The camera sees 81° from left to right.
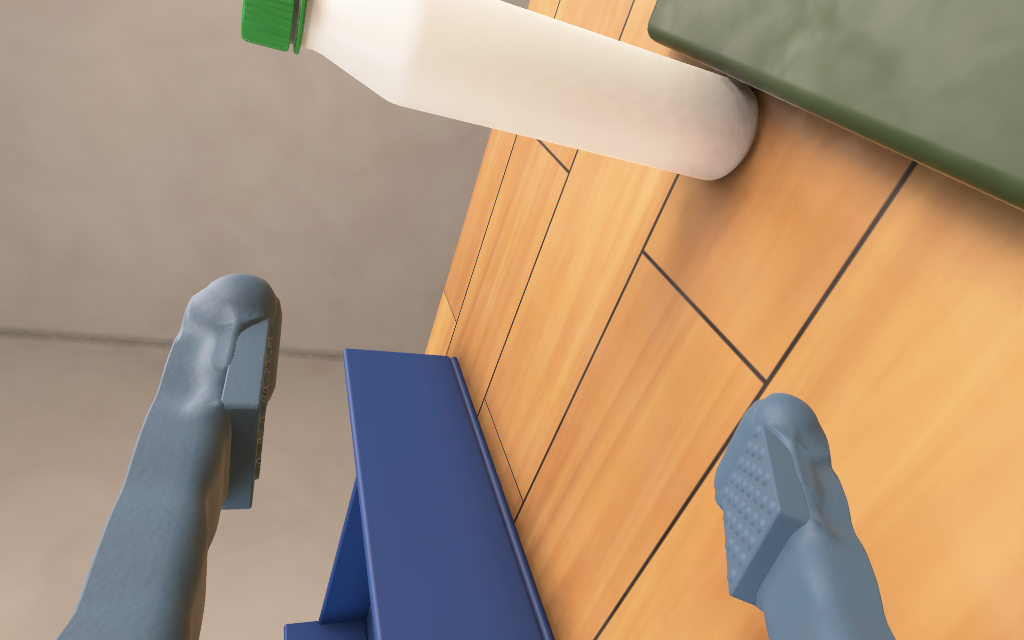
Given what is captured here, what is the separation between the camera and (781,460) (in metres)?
0.115

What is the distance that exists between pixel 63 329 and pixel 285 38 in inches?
119.31

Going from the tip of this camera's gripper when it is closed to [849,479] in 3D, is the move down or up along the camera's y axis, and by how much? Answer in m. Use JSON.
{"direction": "down", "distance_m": 0.044}

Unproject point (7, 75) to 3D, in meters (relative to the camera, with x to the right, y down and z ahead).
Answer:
(-1.708, -0.828, 2.046)

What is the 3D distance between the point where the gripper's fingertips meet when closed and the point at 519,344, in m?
0.363

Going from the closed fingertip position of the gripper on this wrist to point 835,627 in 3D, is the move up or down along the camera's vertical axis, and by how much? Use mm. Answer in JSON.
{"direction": "down", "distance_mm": 27}

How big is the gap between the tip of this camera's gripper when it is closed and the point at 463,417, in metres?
0.430

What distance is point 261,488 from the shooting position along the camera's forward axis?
2.296 m

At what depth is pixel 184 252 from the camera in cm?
256.4

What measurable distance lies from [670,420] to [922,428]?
0.423ft

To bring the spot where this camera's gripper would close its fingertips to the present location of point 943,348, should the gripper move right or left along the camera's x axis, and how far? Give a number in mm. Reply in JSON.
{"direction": "right", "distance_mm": 141}

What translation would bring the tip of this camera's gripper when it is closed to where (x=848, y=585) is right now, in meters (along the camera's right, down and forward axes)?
(0.050, 0.025, -0.044)

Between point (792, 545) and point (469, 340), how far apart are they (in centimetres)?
51.5

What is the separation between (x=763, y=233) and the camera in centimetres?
27.3

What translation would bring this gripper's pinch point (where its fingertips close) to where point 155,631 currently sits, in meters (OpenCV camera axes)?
(-0.036, 0.015, -0.075)

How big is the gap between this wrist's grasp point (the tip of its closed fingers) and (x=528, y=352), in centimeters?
34.7

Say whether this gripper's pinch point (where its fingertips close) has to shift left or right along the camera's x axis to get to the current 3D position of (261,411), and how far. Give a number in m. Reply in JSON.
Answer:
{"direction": "left", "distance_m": 0.039}

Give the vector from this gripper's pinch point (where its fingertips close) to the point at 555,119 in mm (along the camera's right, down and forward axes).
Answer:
(17, -98, 113)

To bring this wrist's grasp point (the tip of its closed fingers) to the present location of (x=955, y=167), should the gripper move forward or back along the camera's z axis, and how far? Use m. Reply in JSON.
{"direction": "forward", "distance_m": 0.046}

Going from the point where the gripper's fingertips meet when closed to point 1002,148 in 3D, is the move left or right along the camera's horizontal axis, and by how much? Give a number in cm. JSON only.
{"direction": "right", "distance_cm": 13.6}
